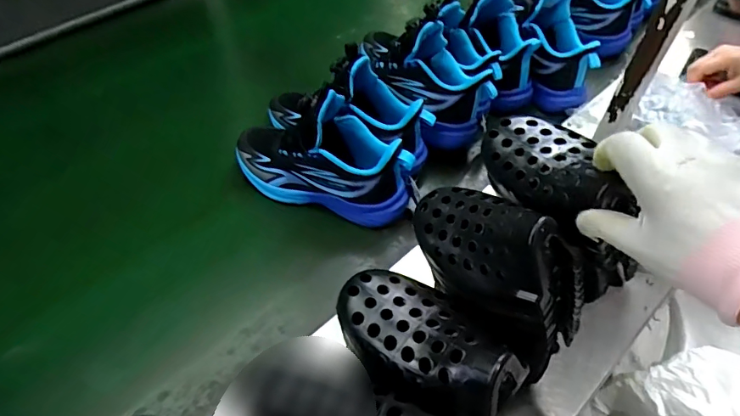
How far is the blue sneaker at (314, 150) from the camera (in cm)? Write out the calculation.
Opposite edges: (235, 156), (414, 156)
True span parallel to the image plane ~ 22.2 cm
Apparent span = 414 - 235 = 179 px
Focal length ~ 470 px
Depth = focal length * true span / apparent span = 470 * 22.2 / 179 = 58.3 cm
